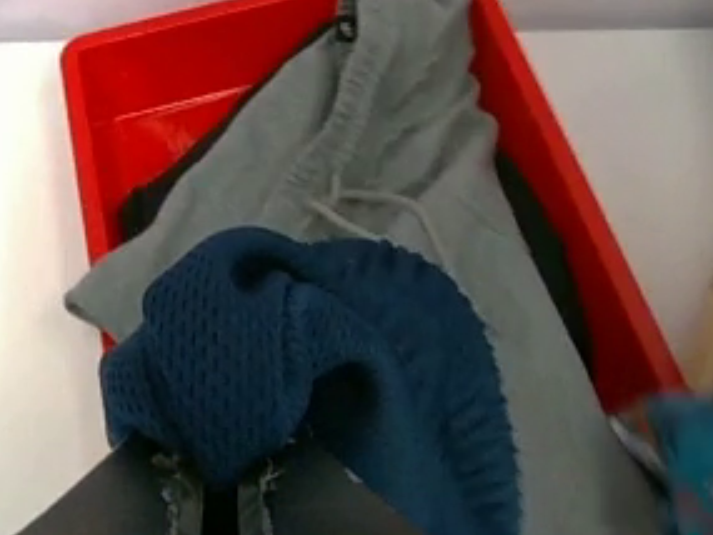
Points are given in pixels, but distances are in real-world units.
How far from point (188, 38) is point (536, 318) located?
30.3 centimetres

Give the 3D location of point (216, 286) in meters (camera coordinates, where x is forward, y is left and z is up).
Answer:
(0.112, 0.016, -0.002)

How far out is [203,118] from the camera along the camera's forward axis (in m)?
0.69

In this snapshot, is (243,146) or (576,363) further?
(243,146)

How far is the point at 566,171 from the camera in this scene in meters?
0.59

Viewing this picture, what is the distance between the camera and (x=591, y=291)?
1.912 feet

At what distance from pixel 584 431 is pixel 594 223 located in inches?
6.09

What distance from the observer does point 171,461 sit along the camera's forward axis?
0.10 meters

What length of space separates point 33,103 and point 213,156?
193 millimetres

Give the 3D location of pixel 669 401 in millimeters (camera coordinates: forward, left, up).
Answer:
(385, -116, -50)

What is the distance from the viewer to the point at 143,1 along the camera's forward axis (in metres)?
0.71

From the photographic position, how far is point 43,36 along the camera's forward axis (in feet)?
2.44

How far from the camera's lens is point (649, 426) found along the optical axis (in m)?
0.42

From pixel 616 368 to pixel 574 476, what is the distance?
0.438ft

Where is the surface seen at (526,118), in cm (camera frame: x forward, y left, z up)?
(61.4, -10.1, 9.2)

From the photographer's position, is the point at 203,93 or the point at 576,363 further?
the point at 203,93

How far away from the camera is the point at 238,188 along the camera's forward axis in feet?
1.93

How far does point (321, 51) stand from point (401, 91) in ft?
0.21

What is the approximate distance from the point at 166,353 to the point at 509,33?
0.57 m

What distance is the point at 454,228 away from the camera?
0.56m
